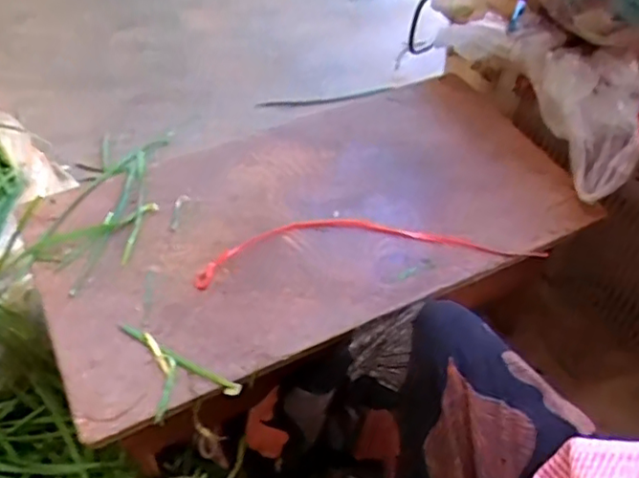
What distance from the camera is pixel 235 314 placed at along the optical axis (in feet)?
1.936

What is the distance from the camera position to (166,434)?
0.650 meters

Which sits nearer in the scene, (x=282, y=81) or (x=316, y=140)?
(x=316, y=140)

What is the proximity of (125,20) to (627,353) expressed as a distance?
1127 millimetres

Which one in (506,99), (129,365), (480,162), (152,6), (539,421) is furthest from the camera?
(152,6)

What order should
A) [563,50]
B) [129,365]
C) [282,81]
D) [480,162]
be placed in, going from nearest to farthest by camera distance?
[129,365], [563,50], [480,162], [282,81]

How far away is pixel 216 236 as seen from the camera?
65.1 cm

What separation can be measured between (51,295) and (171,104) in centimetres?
63.1

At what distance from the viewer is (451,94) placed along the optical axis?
0.803m

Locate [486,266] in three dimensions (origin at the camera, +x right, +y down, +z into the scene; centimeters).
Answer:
(17.2, 2.8, 63.3)

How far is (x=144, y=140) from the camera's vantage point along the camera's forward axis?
3.649 ft

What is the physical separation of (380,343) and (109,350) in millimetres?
248

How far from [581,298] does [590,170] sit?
0.240 metres

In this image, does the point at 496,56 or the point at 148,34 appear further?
the point at 148,34

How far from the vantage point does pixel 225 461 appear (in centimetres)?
70.8

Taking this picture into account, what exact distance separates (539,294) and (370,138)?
335mm

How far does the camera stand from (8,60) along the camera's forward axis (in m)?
1.236

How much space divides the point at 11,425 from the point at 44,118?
0.671m

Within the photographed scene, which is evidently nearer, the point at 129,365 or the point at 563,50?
the point at 129,365

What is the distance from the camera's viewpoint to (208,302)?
593 mm

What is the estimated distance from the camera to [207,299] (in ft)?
1.952

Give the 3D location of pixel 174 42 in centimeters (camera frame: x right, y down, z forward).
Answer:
(-28.6, -38.7, 121.2)

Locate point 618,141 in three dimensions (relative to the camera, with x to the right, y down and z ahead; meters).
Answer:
(0.320, -0.105, 0.658)
